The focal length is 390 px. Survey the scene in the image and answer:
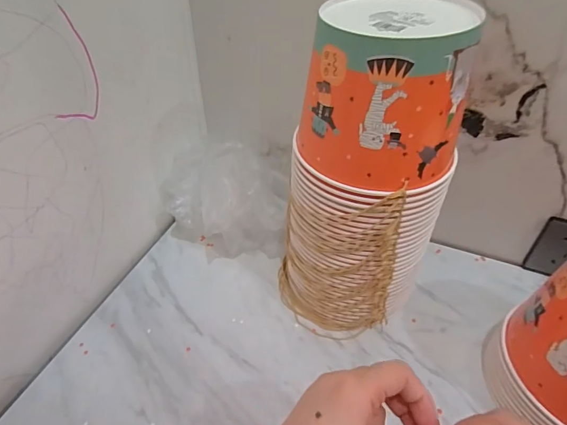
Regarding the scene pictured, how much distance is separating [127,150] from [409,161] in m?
0.352

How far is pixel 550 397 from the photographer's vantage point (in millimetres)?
395

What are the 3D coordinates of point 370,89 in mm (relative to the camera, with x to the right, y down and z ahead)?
(67, -98, 319)

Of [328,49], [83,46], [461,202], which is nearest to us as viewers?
[328,49]

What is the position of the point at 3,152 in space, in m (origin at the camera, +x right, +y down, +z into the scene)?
(-0.270, -0.058, 0.343)

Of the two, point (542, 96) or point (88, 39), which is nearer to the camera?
point (88, 39)

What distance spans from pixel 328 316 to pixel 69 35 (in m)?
0.441

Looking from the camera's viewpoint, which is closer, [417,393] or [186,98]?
[417,393]

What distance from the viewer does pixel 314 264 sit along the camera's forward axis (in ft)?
1.547

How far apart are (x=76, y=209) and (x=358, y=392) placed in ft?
1.217

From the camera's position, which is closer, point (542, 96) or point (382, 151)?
point (382, 151)

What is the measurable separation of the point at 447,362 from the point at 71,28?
21.93 inches

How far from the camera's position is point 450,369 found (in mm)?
487

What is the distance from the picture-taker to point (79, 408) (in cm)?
42.3

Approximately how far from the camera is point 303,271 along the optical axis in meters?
0.492

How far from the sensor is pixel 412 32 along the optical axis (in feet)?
1.074

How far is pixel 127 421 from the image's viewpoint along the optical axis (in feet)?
1.380

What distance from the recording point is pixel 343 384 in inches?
10.50

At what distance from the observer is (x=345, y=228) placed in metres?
0.412

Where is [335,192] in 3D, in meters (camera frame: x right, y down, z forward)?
(0.047, -0.020, 0.390)

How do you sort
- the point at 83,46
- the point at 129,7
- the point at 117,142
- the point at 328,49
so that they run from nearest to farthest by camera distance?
the point at 328,49 < the point at 83,46 < the point at 129,7 < the point at 117,142

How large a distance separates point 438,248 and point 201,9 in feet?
1.597

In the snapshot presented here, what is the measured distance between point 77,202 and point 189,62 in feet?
0.881
